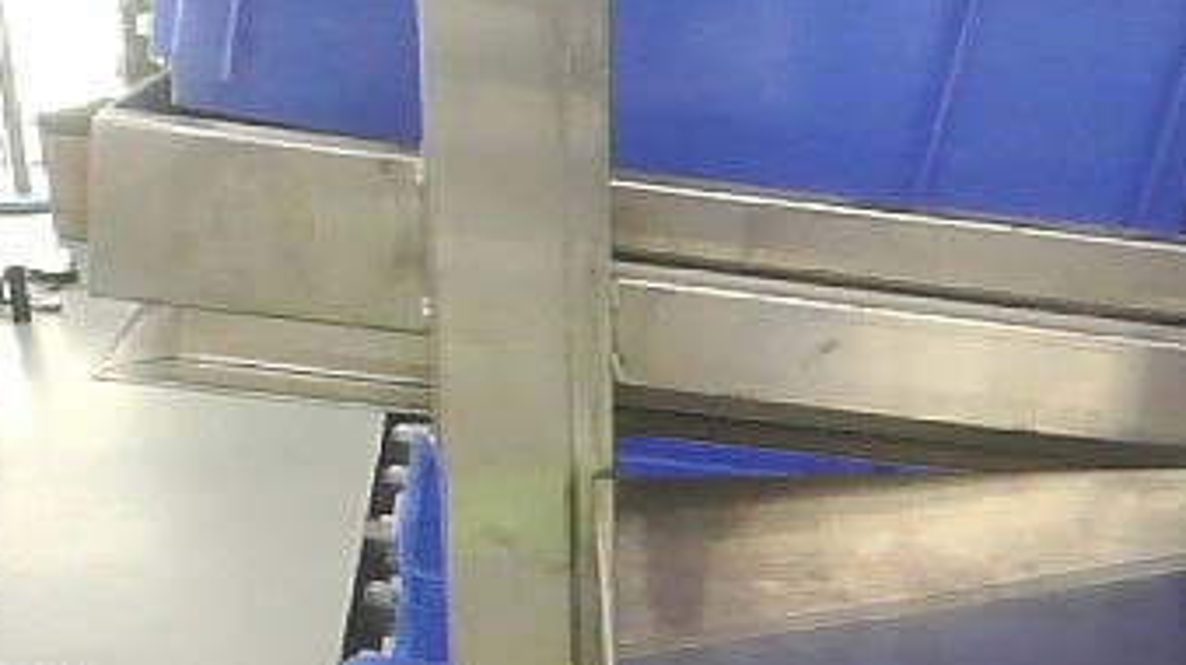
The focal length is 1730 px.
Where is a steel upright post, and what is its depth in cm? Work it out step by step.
Position in the image: (512, 211)
Edges: (430, 264), (611, 262)
Size in pixels = √((611 − 430)² + (264 − 262)²) = 181 px
True size ≈ 6.0 cm
Distance from the camera = focal length × true size / size in pixels = 1730 × 6.0 / 181 = 57.3 cm
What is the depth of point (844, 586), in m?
0.517
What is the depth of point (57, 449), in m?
2.593
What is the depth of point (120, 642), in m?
1.954
